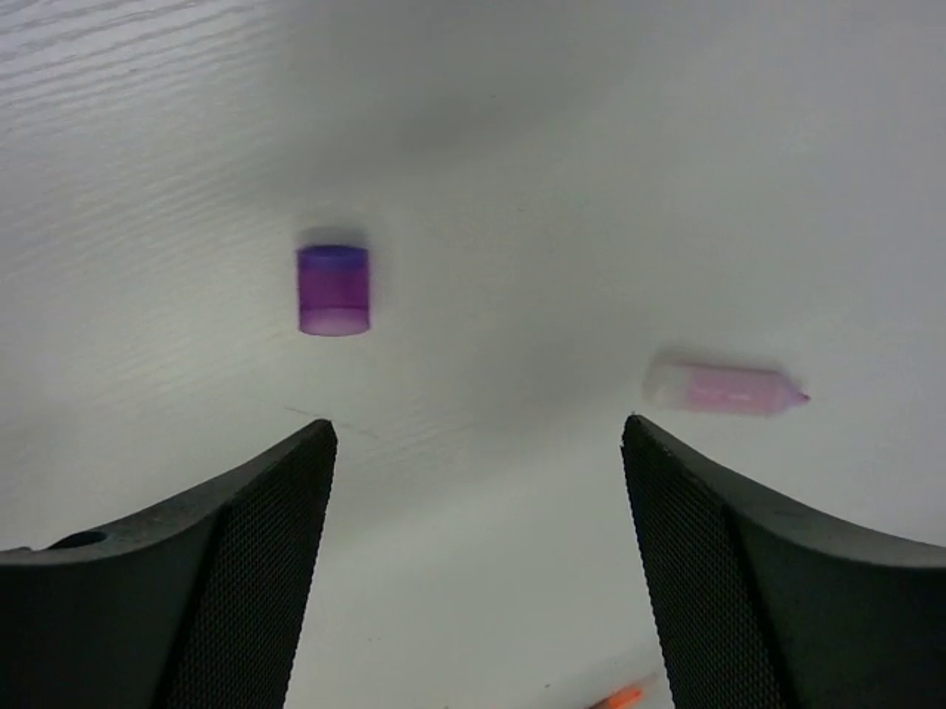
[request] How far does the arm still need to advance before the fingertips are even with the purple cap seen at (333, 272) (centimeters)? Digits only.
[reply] 7.5
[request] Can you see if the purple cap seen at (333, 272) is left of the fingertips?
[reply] yes
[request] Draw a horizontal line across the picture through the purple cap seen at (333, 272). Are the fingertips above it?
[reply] no
